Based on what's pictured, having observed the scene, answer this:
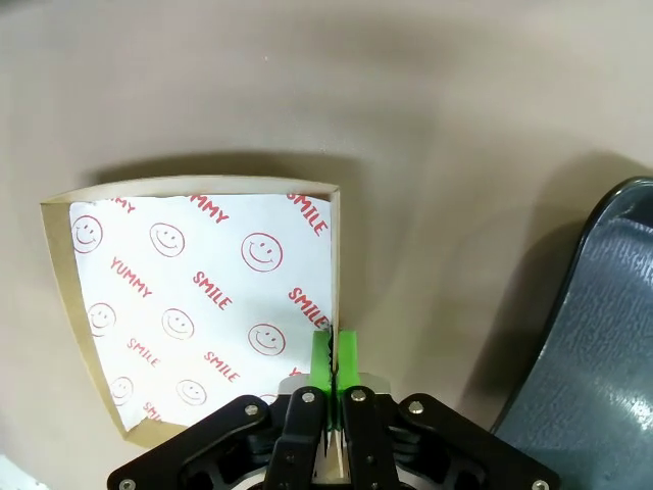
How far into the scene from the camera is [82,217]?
0.145 metres

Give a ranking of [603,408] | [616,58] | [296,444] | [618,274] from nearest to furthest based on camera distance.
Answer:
[296,444] → [616,58] → [618,274] → [603,408]

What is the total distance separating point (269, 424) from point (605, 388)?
0.573ft

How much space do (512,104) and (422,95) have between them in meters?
0.035

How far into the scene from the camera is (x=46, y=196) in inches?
6.33

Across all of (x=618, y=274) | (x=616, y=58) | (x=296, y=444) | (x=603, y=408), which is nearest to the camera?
(x=296, y=444)

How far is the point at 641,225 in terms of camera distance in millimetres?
118

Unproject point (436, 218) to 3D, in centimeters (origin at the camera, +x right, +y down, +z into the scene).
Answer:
(4.2, -1.3, 13.9)

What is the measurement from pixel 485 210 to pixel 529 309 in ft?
0.169

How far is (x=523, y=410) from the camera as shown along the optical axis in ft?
0.518

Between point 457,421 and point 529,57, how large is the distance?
0.128 m

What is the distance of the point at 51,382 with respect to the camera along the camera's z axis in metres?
0.220

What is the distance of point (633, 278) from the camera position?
0.127m

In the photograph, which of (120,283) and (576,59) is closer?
(576,59)

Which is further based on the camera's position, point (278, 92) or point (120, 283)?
point (120, 283)

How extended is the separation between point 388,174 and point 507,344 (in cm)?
9.6

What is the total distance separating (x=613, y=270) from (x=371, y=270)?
0.110 metres

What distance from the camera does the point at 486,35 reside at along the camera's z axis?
0.111 meters

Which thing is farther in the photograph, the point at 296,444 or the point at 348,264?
the point at 348,264

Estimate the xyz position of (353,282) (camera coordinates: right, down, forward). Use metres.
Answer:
(0.011, 0.012, 0.153)

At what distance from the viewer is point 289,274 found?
0.144 meters

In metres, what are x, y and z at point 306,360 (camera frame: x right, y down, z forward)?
(-0.009, 0.047, 0.158)

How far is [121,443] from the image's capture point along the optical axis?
0.229m
